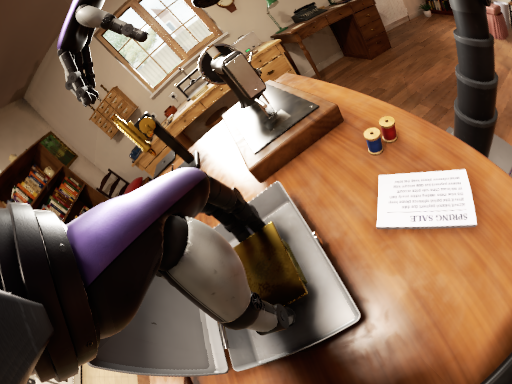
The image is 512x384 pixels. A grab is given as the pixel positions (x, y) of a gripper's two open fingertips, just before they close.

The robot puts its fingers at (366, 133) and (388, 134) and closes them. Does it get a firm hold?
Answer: No

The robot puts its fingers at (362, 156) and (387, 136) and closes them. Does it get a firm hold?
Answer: No

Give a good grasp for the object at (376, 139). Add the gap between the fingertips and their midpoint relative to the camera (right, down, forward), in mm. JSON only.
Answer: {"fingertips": [[363, 146], [387, 146]], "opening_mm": 46, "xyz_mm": [211, -81, 318]}

